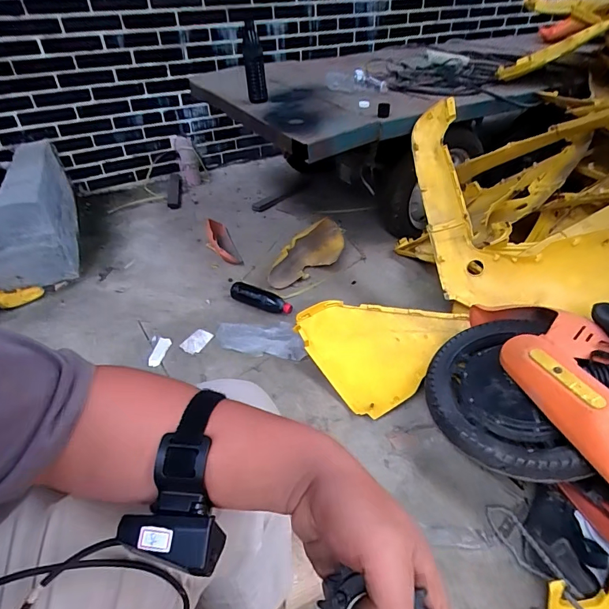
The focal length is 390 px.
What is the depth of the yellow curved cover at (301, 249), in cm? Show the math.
Endpoints: (267, 280), (342, 231)
Physical span ≈ 32.3 cm
Span in the image = √((342 - 267)² + (280 - 231)²) = 90 px
Distance from the camera = focal length × physical span / span in the image = 390 × 32.3 / 90 = 140.0 cm
